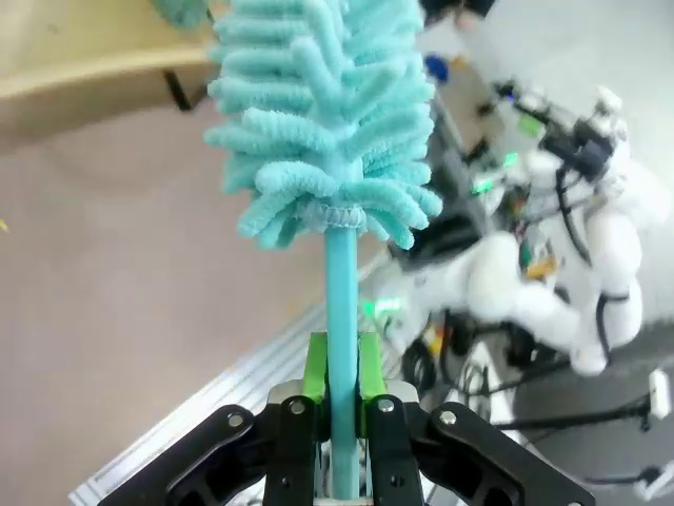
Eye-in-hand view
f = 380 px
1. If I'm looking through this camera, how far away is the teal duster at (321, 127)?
10.7 cm
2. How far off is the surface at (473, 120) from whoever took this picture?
203.0 cm
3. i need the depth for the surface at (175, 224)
56.0 cm
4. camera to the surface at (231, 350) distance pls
57.6 cm
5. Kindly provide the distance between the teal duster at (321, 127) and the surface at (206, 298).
51.3 cm
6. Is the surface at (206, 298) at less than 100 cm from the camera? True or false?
true
